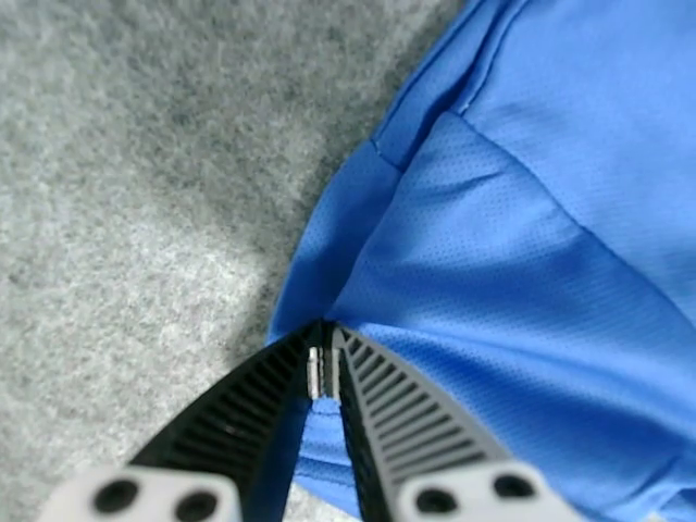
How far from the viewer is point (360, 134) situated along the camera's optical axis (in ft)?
0.373

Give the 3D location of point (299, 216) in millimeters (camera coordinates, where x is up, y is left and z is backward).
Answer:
(10, 10, -120)

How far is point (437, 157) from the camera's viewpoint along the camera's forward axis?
0.383ft

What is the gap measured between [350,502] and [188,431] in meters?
0.078

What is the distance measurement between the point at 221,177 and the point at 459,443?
0.075 metres

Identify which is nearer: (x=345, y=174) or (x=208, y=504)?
(x=208, y=504)

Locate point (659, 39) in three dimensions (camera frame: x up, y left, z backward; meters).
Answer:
(0.049, -0.072, -0.111)

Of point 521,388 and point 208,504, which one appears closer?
point 208,504

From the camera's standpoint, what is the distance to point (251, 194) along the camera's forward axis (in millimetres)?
116

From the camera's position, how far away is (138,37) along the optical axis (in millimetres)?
103

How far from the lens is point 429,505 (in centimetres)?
7.4

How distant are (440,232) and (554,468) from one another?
0.080 meters

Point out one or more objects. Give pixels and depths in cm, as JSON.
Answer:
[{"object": "blue fabric", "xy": [522, 218], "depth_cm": 12.3}]

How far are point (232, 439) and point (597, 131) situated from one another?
106 mm

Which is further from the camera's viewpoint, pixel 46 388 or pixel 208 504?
pixel 46 388

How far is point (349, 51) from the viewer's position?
0.108 meters

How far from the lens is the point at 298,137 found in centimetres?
11.3

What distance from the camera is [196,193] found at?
0.115m
